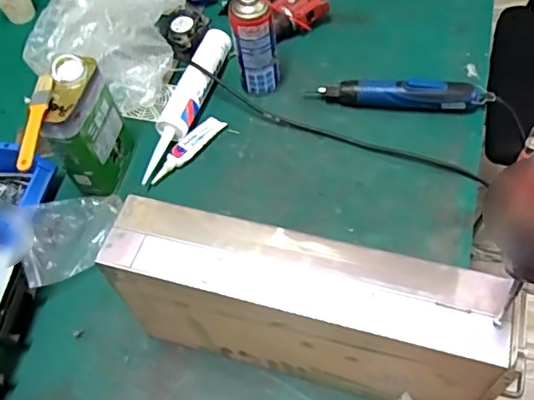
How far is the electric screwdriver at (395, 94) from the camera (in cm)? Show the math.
Opposite edges: (316, 91), (497, 98)
Physical size across the line of sight ≈ 28.6 cm
Apparent size = √((497 − 316)² + (98 − 91)²) = 181 px
Focal length ≈ 550 px
Depth = focal length × physical size / apparent size = 550 × 28.6 / 181 = 86.9 cm
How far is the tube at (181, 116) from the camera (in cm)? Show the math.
Opposite edges: (223, 31), (141, 184)
Physical size across the line of sight ≈ 28.1 cm
Apparent size = √((223 − 141)² + (184 − 31)²) = 174 px
Depth = focal length × physical size / apparent size = 550 × 28.1 / 174 = 88.8 cm
